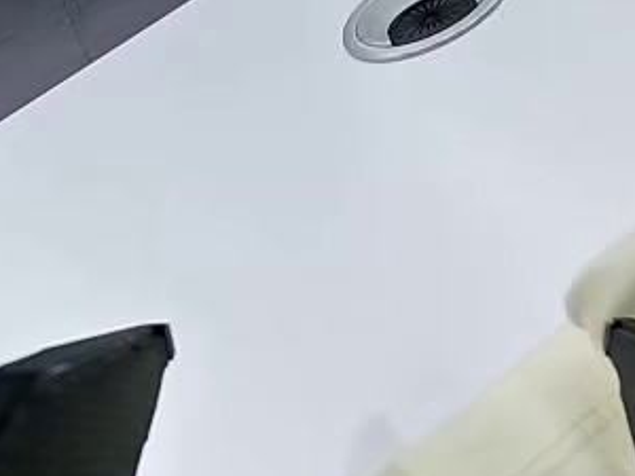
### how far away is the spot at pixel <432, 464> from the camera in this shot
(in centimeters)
12.0 centimeters

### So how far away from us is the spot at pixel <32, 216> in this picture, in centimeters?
26.9 centimeters

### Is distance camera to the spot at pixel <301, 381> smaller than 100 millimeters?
No

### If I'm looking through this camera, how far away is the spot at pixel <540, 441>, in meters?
0.112 meters

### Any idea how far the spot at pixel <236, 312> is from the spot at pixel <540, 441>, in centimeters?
9.7 centimeters

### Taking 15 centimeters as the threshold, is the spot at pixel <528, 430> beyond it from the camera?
No

